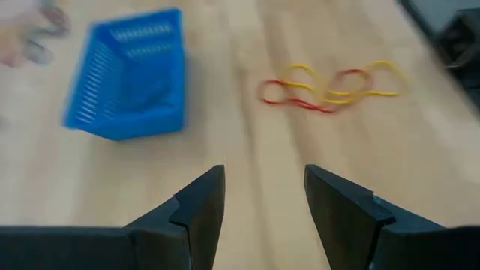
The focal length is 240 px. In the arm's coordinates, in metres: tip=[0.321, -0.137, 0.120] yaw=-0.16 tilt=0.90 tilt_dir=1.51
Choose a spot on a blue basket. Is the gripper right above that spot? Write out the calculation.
Blue basket: at (127, 75)
Going straight down, the gripper lands at: (271, 231)
Gap right in the image ≈ -0.179 m
Gap up in the image ≈ 0.199 m
Image right, in the arm's axes = (cos(yaw), sin(yaw)) = (cos(-0.16), sin(-0.16)) = (0.987, -0.159)
Image up, in the arm's axes = (-sin(yaw), cos(yaw)) = (0.159, 0.987)
Move = gap right · image right + gap up · image up = -0.179 · (0.987, -0.159) + 0.199 · (0.159, 0.987) = (-0.145, 0.225) m
Goal = tip + move = (0.321, -0.137) + (-0.145, 0.225) = (0.176, 0.088) m
Length of the move = √((-0.145)² + 0.225²) = 0.268 m
Lined up (within 0.02 m)? 0.268 ≥ 0.02, so no
